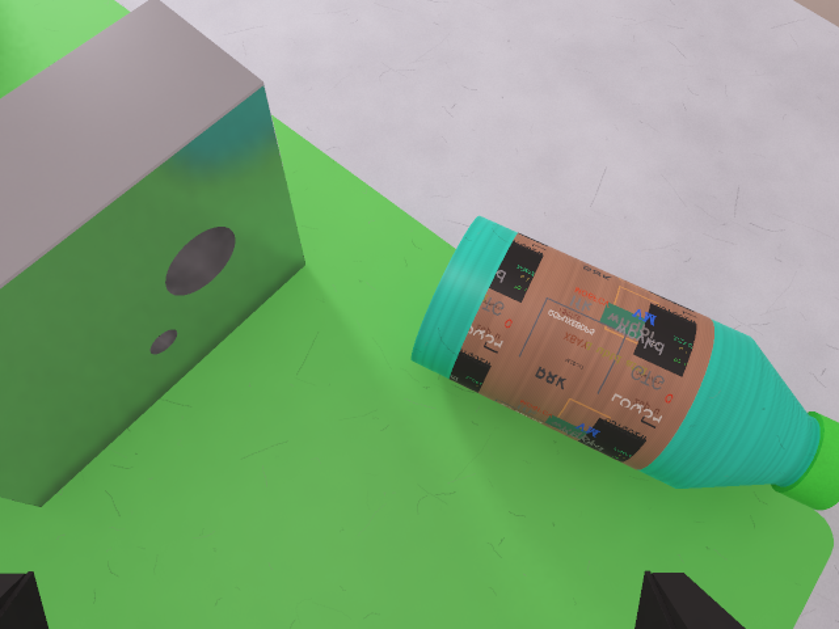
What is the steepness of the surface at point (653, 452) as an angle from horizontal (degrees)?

67

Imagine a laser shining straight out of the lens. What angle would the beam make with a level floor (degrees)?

67

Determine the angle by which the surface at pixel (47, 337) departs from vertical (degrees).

0

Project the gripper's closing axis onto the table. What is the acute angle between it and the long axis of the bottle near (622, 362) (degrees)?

26

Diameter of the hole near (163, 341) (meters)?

0.011

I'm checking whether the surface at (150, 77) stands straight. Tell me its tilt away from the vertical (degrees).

90

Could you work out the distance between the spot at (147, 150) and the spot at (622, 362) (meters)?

0.147

